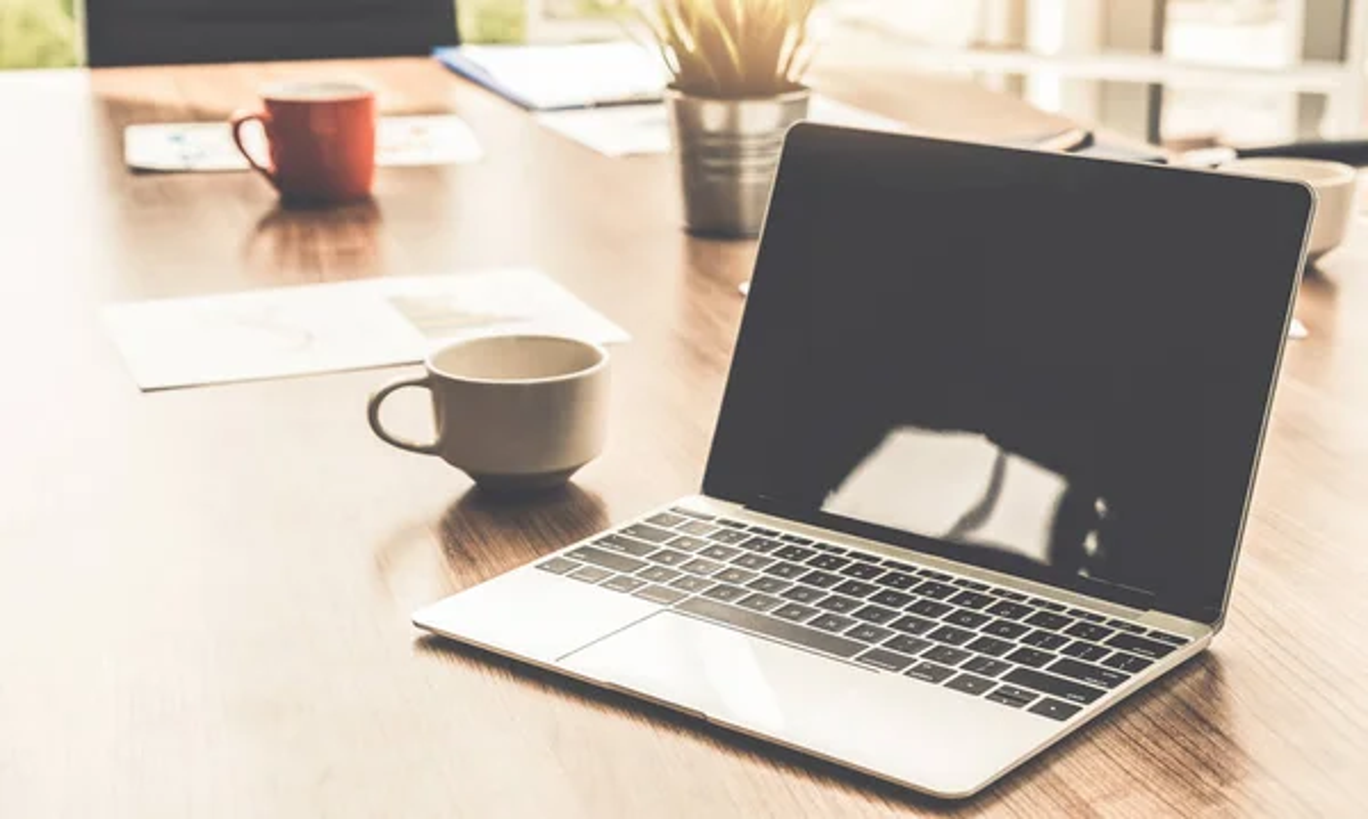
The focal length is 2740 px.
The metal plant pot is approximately 0.09m in width.
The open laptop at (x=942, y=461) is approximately 0.26m in width.
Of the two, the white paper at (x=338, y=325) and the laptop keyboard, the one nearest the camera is the laptop keyboard.
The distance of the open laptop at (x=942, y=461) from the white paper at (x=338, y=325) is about 0.49m.
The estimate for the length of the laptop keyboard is 0.27m.
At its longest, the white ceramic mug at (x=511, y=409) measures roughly 0.11m.
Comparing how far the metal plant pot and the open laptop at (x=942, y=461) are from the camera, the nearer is the open laptop.
